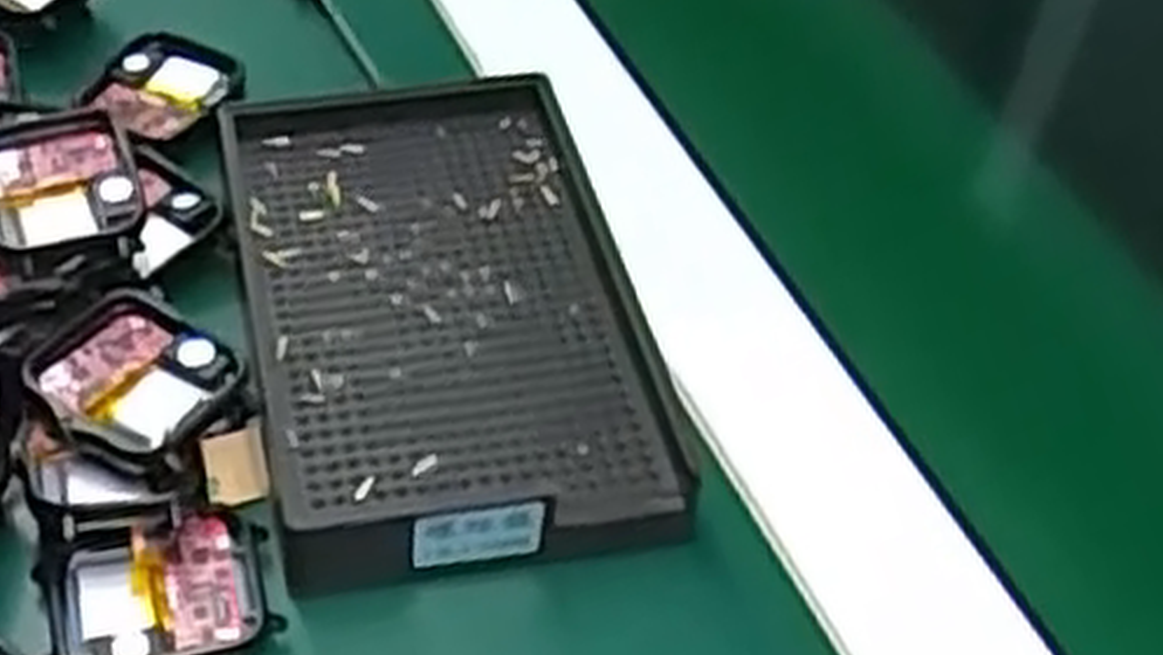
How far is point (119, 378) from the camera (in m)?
0.35
